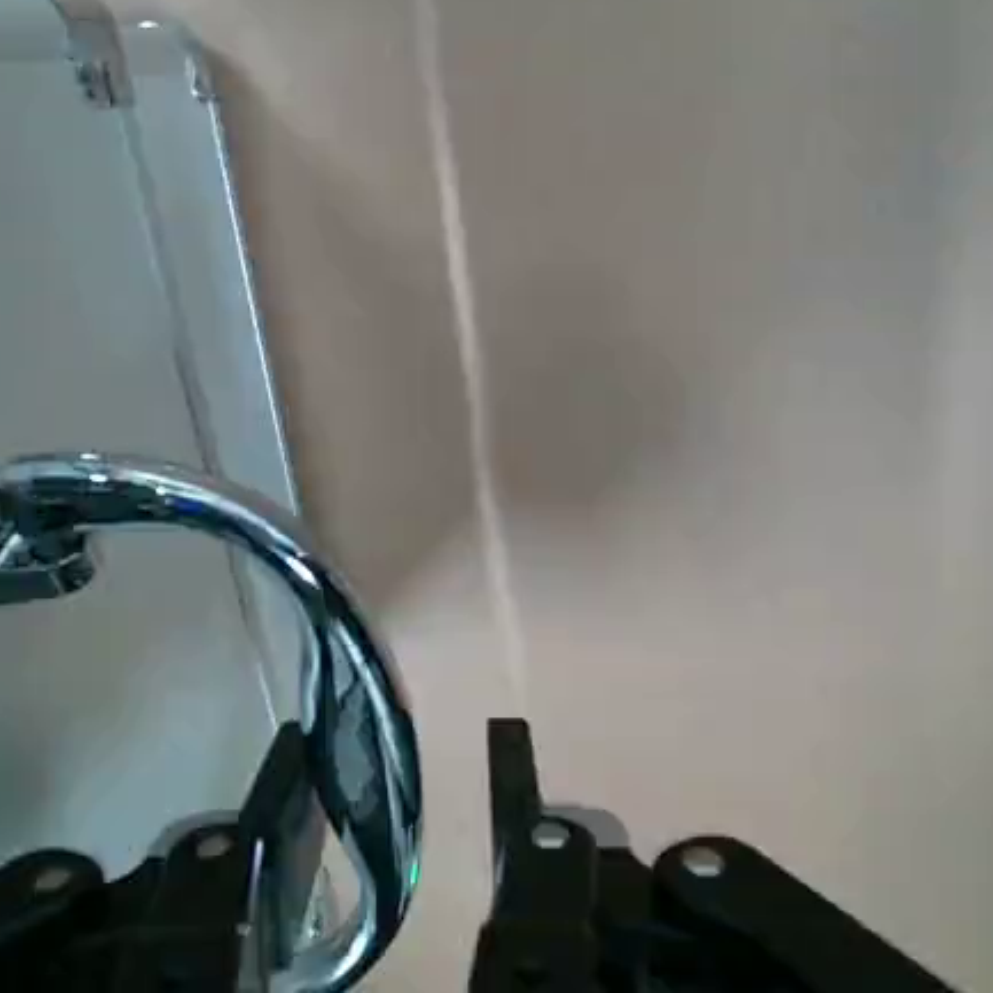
the handle lateral displacement (millimetres): left by 60
distance from camera to the handle (millimetres): 137
Tool tip up/down in camera frame to the handle: up
